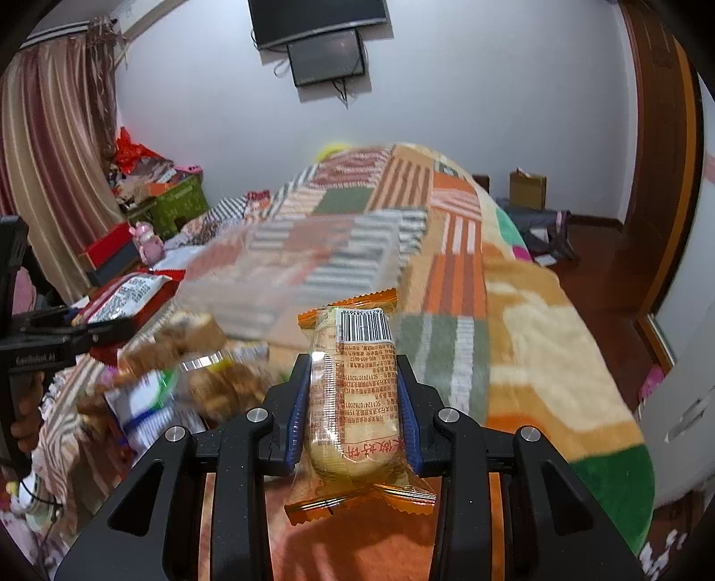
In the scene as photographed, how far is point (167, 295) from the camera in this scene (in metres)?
0.206

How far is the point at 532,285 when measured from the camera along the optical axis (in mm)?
291

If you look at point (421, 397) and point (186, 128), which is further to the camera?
point (186, 128)

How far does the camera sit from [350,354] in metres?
0.108

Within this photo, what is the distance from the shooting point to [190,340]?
0.243m

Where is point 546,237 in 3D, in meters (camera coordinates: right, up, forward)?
(1.041, 0.314, 1.164)

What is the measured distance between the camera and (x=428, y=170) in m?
0.634

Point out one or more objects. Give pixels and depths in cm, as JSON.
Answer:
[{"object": "orange biscuit wrapper", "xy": [353, 393], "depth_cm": 9.4}]

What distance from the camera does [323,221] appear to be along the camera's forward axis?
0.503 metres

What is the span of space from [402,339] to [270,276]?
22.8cm

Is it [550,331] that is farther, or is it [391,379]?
[550,331]

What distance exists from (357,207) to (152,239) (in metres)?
0.979

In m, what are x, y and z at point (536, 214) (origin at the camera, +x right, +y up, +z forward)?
(0.982, 0.431, 1.159)

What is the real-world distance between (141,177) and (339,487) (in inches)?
87.72

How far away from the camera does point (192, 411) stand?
0.159m

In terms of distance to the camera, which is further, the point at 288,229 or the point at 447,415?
the point at 288,229

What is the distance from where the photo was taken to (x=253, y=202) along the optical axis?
107.3 cm

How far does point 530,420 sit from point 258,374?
0.628 ft
